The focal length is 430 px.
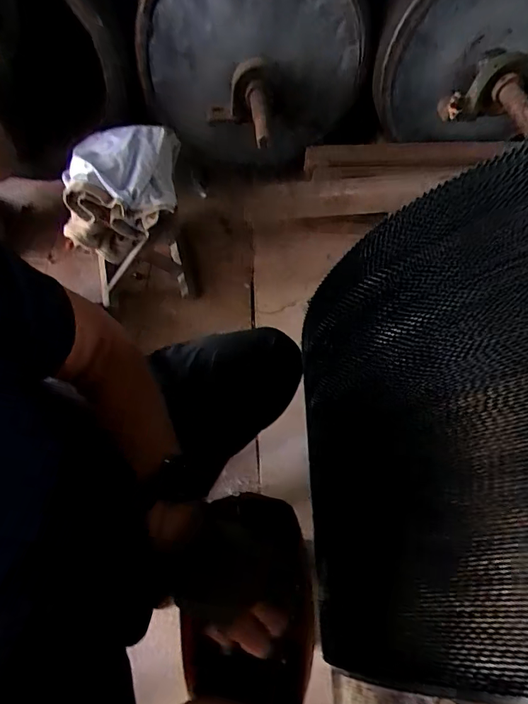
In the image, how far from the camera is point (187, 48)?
1.076 m

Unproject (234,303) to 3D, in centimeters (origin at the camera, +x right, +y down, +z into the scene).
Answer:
(-8.2, -13.5, 120.1)

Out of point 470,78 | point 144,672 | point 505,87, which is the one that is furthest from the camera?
point 470,78

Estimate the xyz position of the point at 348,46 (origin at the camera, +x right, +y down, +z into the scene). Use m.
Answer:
(0.212, -0.765, 1.072)

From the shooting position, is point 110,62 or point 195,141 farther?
point 195,141

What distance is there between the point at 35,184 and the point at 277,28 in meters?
0.847

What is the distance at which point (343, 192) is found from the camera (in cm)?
114.3

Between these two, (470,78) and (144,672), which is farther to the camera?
(470,78)

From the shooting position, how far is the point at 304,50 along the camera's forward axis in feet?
3.555

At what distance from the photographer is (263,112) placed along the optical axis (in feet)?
3.542

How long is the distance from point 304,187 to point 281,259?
0.740 feet

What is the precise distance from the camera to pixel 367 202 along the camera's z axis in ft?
3.812

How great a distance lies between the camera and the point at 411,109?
1155mm

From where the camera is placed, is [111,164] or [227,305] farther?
[227,305]

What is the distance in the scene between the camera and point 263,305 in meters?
1.147

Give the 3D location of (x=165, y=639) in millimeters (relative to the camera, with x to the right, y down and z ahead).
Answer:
(-180, 524, 780)

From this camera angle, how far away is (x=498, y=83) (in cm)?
103.0

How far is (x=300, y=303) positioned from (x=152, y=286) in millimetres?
425

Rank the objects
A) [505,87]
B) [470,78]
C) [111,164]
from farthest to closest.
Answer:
[470,78]
[505,87]
[111,164]

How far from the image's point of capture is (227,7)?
3.316 feet

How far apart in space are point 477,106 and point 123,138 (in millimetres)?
891

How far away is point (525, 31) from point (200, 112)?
0.832 meters

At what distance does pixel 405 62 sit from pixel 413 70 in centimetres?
3.3
